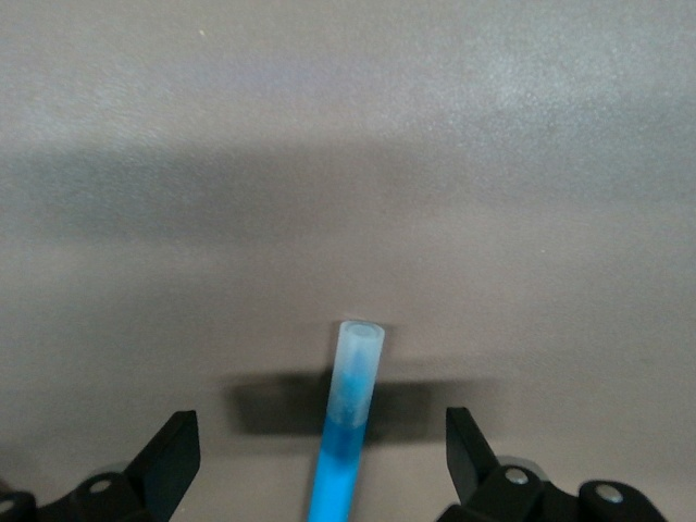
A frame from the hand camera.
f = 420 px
sensor-to-pixel x=238, y=109 distance (m)	0.13
farther one between pixel x=644, y=203 and pixel x=375, y=421	pixel x=375, y=421
sensor-to-pixel x=404, y=182 distance (m)	0.13
spatial distance pixel x=404, y=182 to pixel x=238, y=109 (m)	0.06
pixel x=472, y=266 range from camera (m)	0.14
pixel x=584, y=331 distance from lens (m)	0.15
